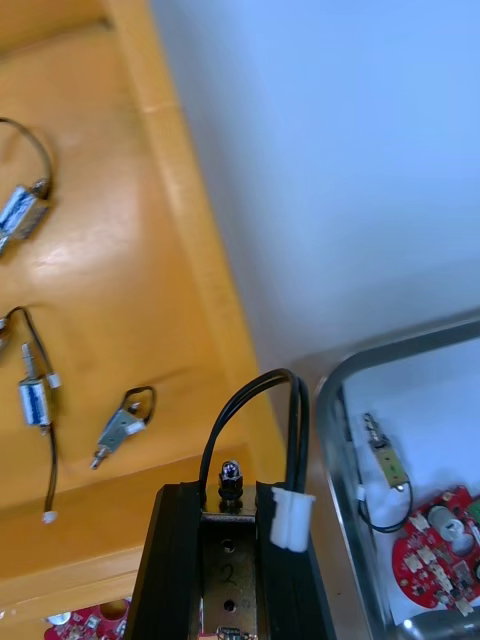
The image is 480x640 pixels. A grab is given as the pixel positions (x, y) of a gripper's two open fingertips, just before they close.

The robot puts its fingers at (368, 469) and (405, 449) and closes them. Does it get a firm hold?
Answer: Yes

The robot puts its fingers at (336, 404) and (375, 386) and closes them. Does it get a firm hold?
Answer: No

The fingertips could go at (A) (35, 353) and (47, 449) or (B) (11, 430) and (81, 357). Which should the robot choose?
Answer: B

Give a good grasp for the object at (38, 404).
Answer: [[10, 379], [77, 382]]

